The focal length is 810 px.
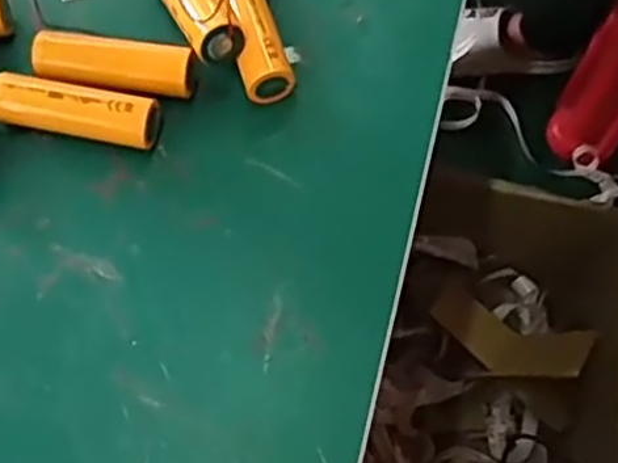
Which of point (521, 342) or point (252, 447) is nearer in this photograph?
point (252, 447)

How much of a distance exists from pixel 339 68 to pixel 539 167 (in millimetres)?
876

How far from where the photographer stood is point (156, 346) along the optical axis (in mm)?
322

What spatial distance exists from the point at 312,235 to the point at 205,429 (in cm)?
9.3

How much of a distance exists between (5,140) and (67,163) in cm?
3.1

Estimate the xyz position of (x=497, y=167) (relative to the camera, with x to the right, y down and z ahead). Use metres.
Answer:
(0.271, -0.091, 1.207)

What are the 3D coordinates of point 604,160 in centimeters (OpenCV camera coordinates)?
(39.7, -9.3, 114.1)

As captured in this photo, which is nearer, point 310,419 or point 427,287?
point 310,419

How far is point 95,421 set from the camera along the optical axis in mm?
309

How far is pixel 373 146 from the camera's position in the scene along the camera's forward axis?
1.190 ft

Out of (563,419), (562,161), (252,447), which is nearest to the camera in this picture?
(252,447)

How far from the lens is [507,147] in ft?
3.983

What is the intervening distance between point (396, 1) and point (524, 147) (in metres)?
0.852

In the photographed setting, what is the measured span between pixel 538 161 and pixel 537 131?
4.5cm

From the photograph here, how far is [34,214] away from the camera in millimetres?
352

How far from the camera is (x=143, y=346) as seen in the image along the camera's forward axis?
0.322m

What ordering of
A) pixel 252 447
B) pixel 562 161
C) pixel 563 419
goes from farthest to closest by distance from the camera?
pixel 562 161, pixel 563 419, pixel 252 447

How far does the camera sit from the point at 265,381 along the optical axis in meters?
0.318

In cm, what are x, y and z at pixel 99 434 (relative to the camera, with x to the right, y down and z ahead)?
(-8.2, 7.9, 30.7)

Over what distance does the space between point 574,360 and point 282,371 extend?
498 mm

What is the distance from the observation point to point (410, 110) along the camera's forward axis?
370 millimetres

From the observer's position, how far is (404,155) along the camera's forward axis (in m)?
0.359

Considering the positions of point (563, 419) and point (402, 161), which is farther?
point (563, 419)
